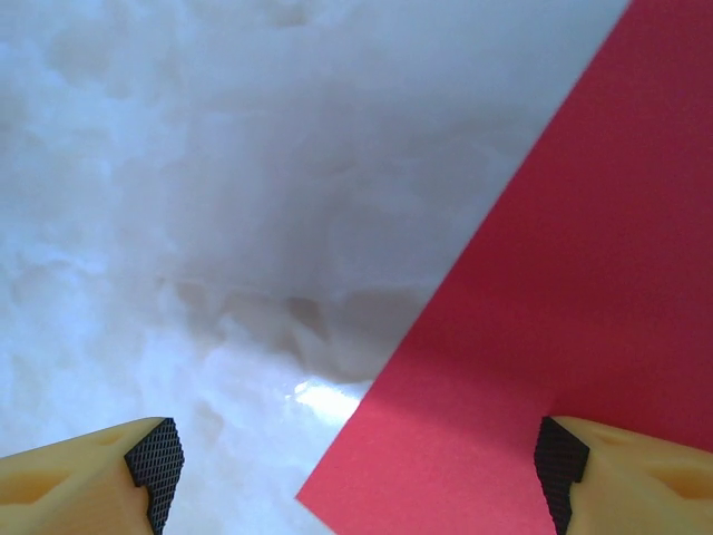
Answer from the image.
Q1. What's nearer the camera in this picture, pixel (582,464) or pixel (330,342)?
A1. Pixel (582,464).

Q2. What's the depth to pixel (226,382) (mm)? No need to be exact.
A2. 125mm.

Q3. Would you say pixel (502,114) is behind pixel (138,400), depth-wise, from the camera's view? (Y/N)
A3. N.

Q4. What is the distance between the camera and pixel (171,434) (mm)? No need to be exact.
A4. 90mm.

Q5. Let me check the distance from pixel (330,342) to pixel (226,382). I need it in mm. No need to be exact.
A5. 36mm.

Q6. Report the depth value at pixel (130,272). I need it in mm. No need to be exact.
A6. 131mm.

